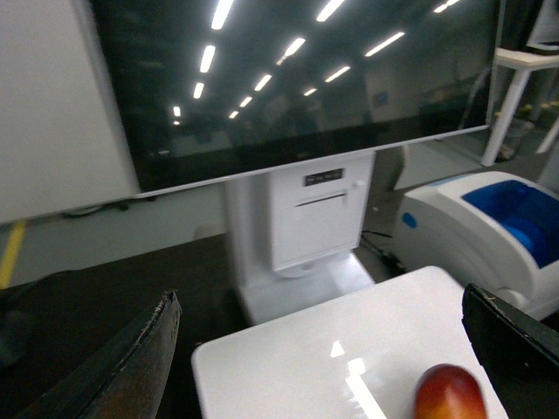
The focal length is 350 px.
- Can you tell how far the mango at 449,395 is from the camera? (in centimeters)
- That's 30.3 centimeters.
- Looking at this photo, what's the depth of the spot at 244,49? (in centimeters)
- Depth: 27.4 centimeters.
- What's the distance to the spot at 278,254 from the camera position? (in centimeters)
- Around 43.9 centimeters.
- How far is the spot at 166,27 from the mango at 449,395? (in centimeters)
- They're about 37.1 centimeters apart.
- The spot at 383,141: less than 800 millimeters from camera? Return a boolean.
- True
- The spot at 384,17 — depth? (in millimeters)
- Depth: 313 millimeters.
